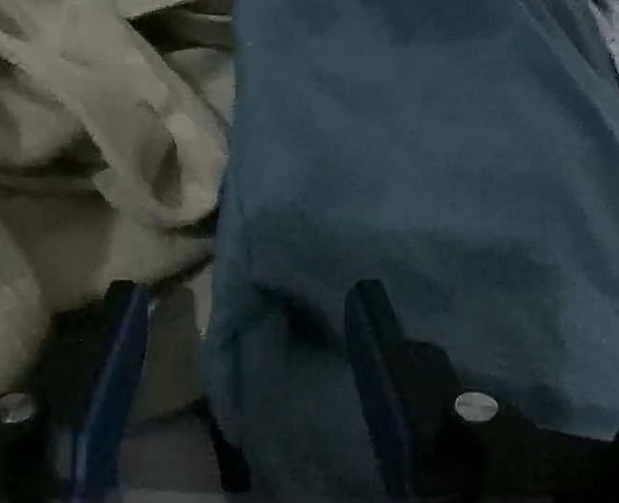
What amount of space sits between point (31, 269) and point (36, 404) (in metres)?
0.036

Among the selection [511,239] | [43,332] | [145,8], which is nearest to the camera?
[43,332]

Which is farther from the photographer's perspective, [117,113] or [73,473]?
[117,113]

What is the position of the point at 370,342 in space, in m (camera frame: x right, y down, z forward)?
(0.011, 0.017, 0.107)

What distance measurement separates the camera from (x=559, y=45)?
0.263 m

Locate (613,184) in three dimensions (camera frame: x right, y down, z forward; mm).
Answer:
(157, -28, 270)

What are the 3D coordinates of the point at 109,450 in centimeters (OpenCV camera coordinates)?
(-3.0, 3.2, 8.3)

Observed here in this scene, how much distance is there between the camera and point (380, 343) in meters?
0.105

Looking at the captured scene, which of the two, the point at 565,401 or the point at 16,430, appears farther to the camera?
the point at 565,401

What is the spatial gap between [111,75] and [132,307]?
5.1 cm

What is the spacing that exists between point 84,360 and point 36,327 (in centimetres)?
2.1

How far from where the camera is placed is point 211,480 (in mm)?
127

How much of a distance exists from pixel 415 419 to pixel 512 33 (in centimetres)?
20.7

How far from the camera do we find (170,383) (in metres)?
0.133

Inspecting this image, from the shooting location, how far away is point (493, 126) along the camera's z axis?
220 mm

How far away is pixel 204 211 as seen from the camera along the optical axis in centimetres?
13.2

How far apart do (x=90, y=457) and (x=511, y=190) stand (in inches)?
7.38

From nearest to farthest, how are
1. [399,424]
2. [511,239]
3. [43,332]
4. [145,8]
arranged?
[399,424] < [43,332] < [145,8] < [511,239]

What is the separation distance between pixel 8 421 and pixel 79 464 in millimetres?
13

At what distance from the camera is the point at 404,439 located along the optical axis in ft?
0.276

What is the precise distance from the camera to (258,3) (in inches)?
6.21

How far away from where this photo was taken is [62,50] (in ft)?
0.377

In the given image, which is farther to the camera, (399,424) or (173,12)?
(173,12)
